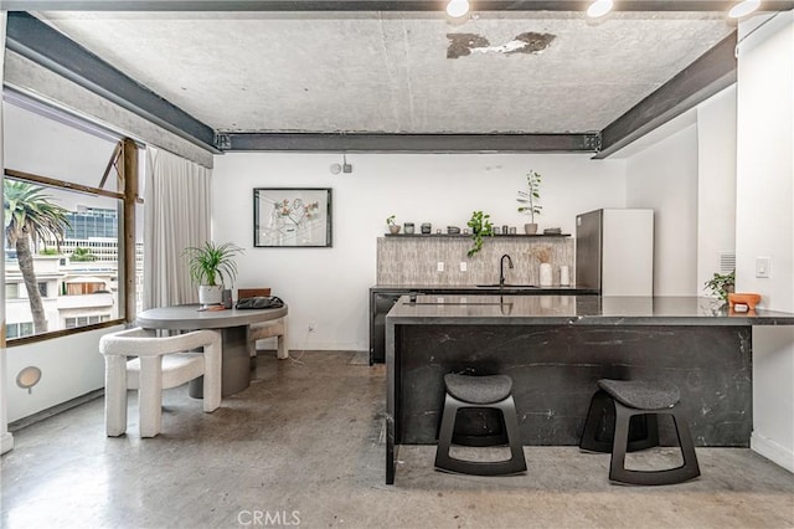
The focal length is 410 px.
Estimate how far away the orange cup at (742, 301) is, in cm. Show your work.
Opposite edges: (727, 300), (760, 300)
True span: about 18.8 cm
Span in pixels = 760 - 727 = 33 px
Depth = focal length * true span / span in pixels = 410 * 18.8 / 33 = 233.6 cm
